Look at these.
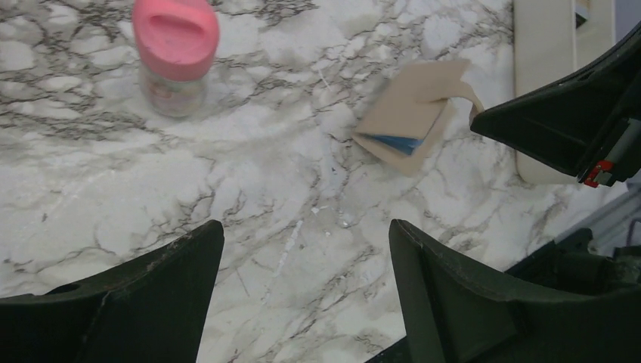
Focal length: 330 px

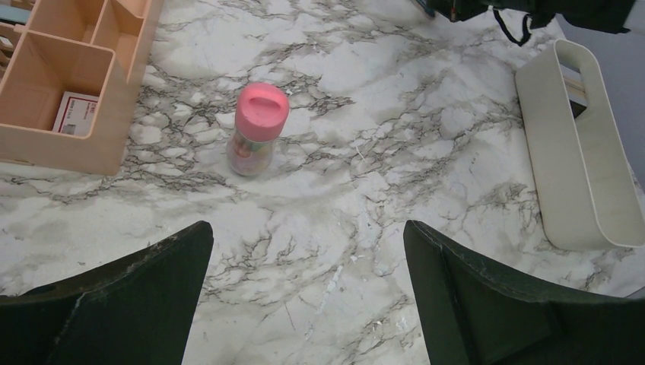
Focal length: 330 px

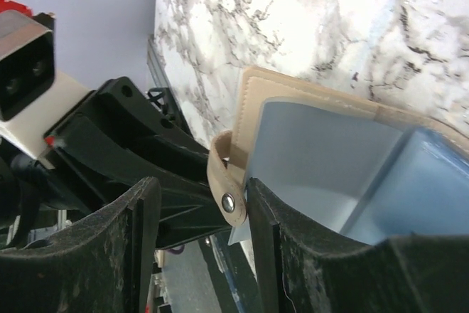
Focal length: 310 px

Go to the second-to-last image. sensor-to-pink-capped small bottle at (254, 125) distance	26 centimeters
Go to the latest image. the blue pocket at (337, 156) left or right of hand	right
